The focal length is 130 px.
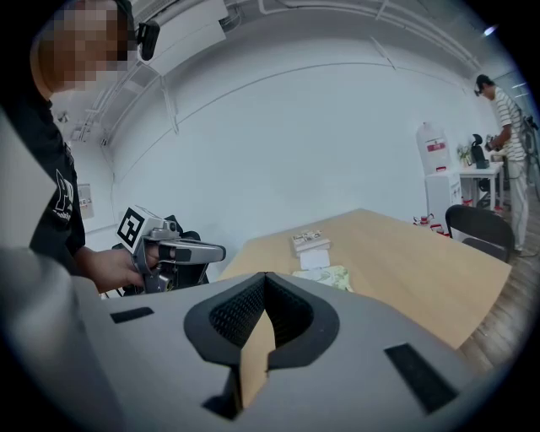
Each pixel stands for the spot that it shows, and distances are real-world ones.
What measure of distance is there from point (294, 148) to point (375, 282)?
100.3cm

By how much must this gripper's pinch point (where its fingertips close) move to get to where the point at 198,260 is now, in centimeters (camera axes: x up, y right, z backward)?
(-2.2, -10.1, -7.1)

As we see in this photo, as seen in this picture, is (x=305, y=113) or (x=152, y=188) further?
(x=152, y=188)

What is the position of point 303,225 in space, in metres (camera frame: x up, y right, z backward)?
(-0.111, 0.292, -1.033)

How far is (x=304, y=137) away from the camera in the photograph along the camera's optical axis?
0.935 m

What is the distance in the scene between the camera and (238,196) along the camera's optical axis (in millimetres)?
1094

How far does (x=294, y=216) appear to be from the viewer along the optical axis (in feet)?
3.440

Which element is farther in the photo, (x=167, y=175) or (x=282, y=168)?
(x=167, y=175)

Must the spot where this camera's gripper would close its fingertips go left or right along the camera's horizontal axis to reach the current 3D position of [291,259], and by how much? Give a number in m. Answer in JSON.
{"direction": "right", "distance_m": 0.120}

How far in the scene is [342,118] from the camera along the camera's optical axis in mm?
857

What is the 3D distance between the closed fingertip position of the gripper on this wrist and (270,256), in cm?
62.4

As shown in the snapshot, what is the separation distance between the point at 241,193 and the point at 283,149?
0.507m

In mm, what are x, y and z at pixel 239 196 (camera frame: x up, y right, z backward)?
(141, -253, -1092)

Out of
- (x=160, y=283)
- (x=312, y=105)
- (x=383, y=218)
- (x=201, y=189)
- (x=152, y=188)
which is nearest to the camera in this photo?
(x=160, y=283)

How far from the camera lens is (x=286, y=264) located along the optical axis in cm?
56.2

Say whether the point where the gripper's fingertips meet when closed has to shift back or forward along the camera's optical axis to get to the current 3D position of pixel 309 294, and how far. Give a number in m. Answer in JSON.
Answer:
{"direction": "back", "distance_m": 0.038}

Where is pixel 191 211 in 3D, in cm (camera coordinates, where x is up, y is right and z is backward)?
(0.9, -78.3, -119.6)

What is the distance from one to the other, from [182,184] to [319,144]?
4.439 ft

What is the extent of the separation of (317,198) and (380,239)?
0.599 metres

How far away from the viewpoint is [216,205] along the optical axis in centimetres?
114.0

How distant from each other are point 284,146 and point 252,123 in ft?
1.165

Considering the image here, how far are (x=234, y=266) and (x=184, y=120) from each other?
153.6 cm

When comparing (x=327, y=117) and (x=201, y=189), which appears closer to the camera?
(x=327, y=117)

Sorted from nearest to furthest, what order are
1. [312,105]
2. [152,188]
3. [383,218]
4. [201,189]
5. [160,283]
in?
[160,283] → [383,218] → [312,105] → [201,189] → [152,188]

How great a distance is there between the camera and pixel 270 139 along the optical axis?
3.205 feet

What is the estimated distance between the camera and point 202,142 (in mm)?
1064

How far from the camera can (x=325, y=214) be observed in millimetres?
1008
